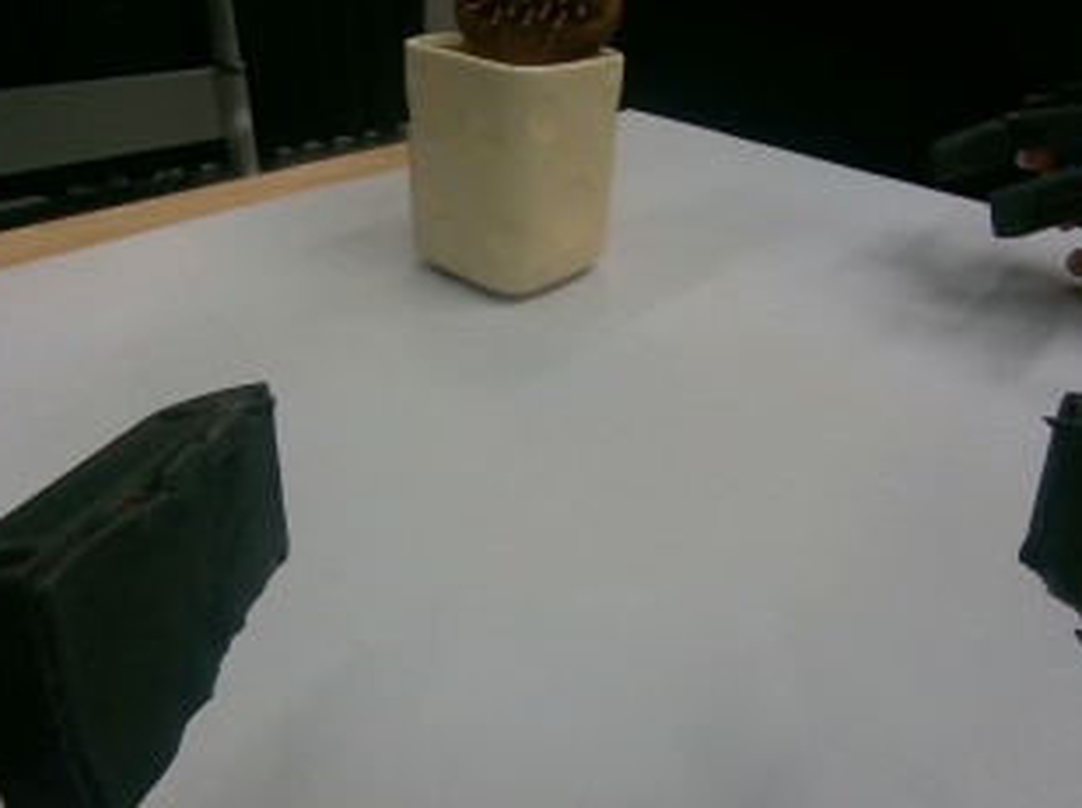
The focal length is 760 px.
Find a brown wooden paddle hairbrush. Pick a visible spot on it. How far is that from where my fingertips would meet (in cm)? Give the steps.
Where the fingertips would meet: pixel (649, 439), depth ≈ 11.4 cm
Brown wooden paddle hairbrush: pixel (537, 12), depth ≈ 32.8 cm
Forward = object depth - fingertip depth = 32.8 - 11.4 = 21.4 cm
Right of the fingertips ≈ -3.0 cm
Down from the fingertips ≈ -17.1 cm
Straight-line distance = sqrt(forward^2 + right^2 + down^2) = sqrt(21.4^2 + (-3.0)^2 + (-17.1)^2) = 27.6 cm
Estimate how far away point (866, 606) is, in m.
0.231
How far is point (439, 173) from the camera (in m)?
0.360
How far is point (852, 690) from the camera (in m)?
0.206
